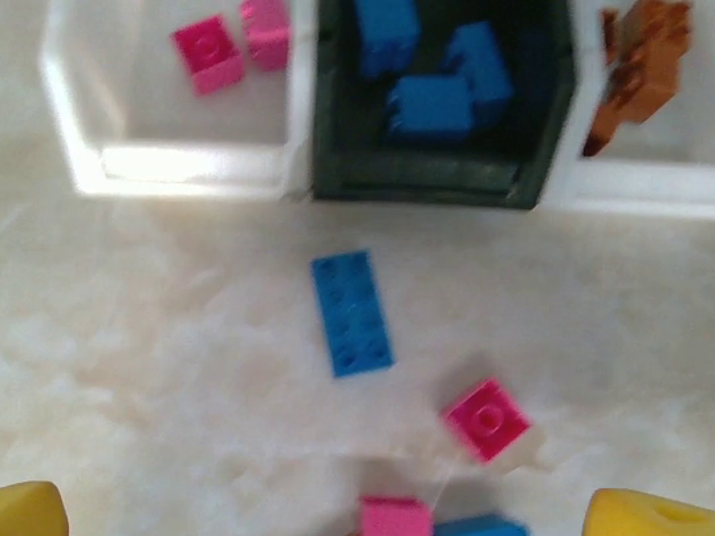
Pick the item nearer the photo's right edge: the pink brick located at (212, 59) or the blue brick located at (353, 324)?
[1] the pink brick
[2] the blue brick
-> 2
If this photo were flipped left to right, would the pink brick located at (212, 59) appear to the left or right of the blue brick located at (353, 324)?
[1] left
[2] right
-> 2
